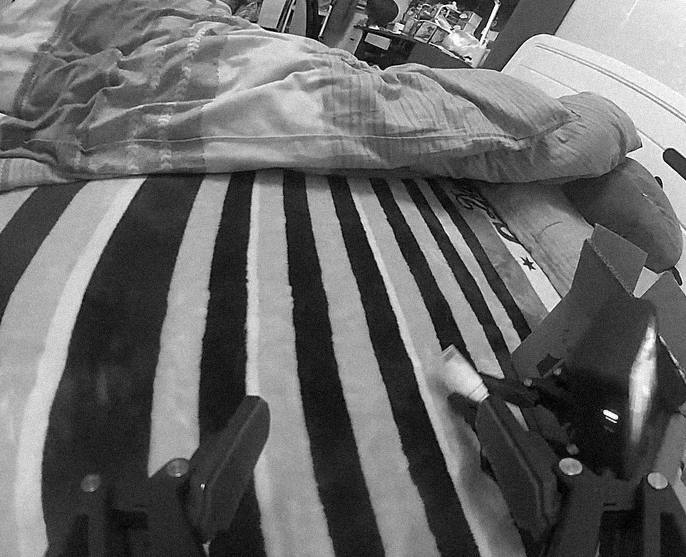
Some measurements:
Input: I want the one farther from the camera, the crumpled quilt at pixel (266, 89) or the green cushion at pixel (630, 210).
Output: the green cushion
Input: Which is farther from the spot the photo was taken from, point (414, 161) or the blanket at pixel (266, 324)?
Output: point (414, 161)
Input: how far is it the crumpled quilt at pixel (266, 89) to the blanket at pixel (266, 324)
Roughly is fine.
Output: 0.31 metres
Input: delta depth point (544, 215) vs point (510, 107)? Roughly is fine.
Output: 0.09 metres
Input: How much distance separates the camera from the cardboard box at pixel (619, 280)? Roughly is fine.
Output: 0.18 metres
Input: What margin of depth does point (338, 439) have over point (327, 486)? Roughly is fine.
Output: 0.03 metres
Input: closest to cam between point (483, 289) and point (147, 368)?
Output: point (147, 368)
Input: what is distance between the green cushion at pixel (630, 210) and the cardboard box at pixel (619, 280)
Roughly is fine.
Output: 0.56 metres
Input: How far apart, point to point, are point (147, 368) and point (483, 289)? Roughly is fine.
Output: 0.38 metres
